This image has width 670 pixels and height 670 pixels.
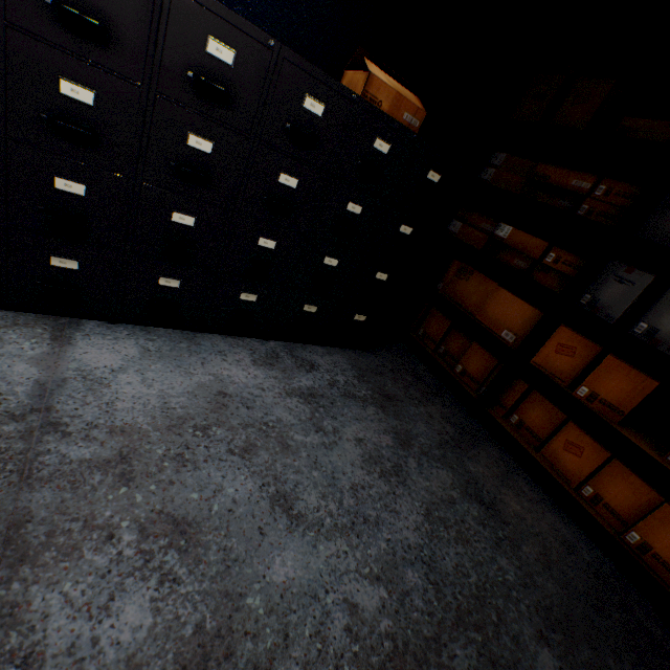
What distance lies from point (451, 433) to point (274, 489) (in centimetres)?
124

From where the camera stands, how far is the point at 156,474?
3.57 ft

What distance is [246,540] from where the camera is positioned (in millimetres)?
1033

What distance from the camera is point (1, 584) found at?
0.74m

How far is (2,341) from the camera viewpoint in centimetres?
126

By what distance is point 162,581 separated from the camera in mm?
865

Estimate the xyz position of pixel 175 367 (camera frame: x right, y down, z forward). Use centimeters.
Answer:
(-73, 15, 153)

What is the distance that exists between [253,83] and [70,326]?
50.4 inches

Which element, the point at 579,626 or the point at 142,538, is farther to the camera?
the point at 579,626

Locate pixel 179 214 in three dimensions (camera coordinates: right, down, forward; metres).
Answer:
(-0.68, -0.53, 1.46)

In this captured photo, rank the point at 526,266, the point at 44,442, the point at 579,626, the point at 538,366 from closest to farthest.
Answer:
the point at 44,442 → the point at 579,626 → the point at 538,366 → the point at 526,266

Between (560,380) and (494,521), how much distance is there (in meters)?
0.93

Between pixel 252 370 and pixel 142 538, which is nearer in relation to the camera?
pixel 142 538

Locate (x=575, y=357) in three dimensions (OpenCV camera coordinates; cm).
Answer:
(137, 13, 191)

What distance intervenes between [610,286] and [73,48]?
99.1 inches

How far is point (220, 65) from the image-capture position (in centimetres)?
123

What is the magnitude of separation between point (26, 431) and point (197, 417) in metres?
0.51

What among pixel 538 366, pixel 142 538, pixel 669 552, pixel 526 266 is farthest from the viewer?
pixel 526 266

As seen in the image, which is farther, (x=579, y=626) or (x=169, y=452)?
(x=579, y=626)

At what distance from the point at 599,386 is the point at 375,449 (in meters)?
1.26

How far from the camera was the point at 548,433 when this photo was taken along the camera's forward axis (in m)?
2.02

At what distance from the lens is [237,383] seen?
1.61m

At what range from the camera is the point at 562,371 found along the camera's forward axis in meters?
1.95
